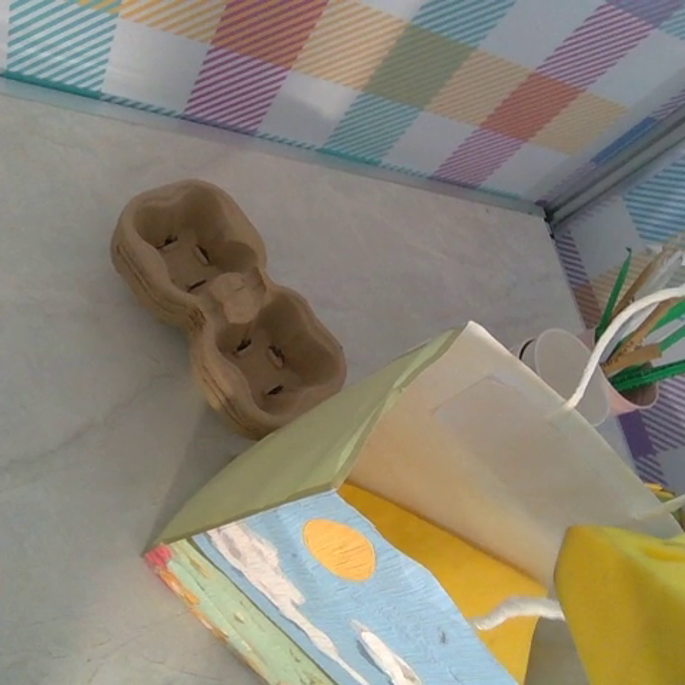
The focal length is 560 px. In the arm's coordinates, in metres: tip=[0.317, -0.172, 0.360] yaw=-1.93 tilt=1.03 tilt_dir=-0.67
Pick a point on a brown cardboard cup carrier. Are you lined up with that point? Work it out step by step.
Brown cardboard cup carrier: pixel (223, 307)
Spot straight below the gripper: (39, 625)
Offset right in the image ≈ 0.085 m
Offset up in the image ≈ 0.214 m
Image right, in the arm's axes = (cos(yaw), sin(yaw)) = (cos(-1.93), sin(-1.93)) = (-0.352, -0.936)
Image up, in the arm's axes = (-sin(yaw), cos(yaw)) = (0.936, -0.352)
Move = offset right · image right + offset up · image up = 0.085 · (-0.352, -0.936) + 0.214 · (0.936, -0.352) = (0.170, -0.155) m
New position = tip + move = (0.317, -0.172) + (0.170, -0.155) = (0.487, -0.327) m
Distance to move = √(0.170² + (-0.155)²) = 0.230 m
Lined up (within 0.02 m)? 0.230 ≥ 0.02, so no
